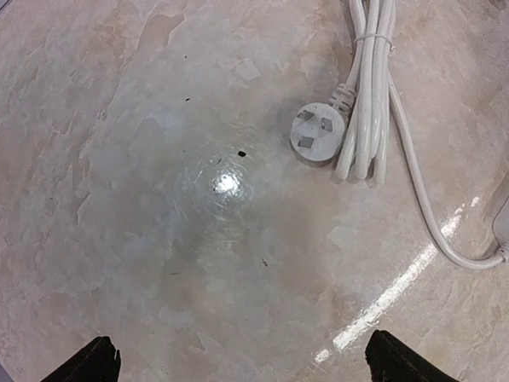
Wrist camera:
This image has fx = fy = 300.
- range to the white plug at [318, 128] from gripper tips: 13.0 cm
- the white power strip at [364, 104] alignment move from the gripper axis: Right by 7.1 cm, up by 7.1 cm
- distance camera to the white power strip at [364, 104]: 15.3 cm
